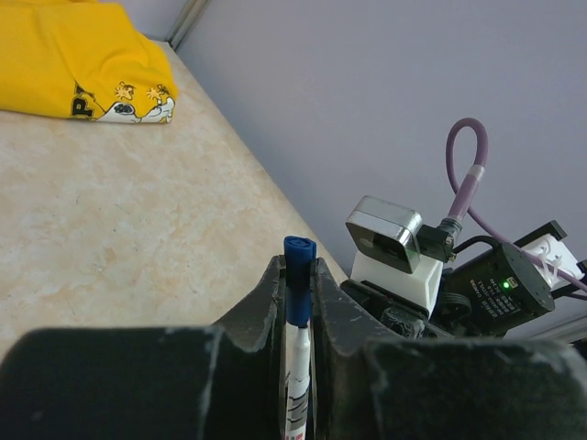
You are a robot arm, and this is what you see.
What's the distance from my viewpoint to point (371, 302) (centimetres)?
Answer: Point (371, 302) sits 22.5 cm from the camera.
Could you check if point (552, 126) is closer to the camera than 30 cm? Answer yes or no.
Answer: No
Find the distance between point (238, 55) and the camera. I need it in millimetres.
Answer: Point (238, 55) sits 820 mm from the camera.
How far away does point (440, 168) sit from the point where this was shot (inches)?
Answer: Seen from the camera, point (440, 168) lies at a depth of 27.2 in.
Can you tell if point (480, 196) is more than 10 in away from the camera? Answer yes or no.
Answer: Yes
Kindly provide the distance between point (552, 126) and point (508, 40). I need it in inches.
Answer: In the real scene, point (552, 126) and point (508, 40) are separated by 6.4 in, point to point.
